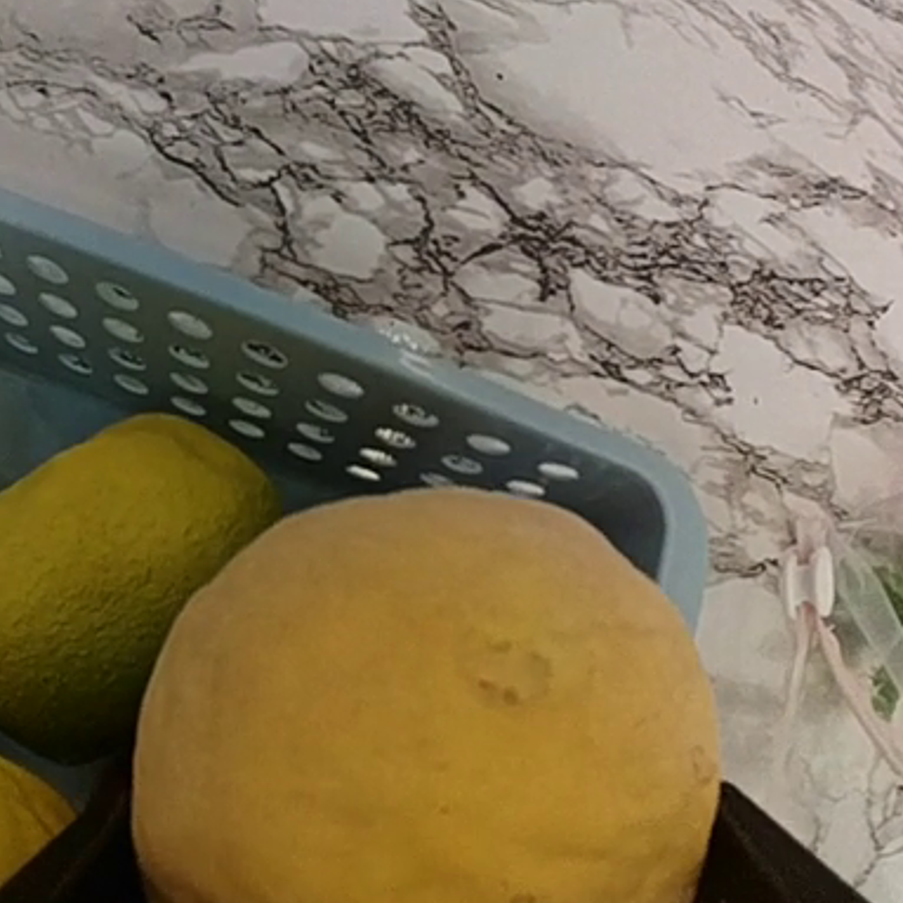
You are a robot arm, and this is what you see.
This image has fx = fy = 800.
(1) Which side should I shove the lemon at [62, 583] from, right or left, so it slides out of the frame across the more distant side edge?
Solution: Left.
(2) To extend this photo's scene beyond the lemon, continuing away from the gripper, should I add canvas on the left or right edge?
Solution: Left.
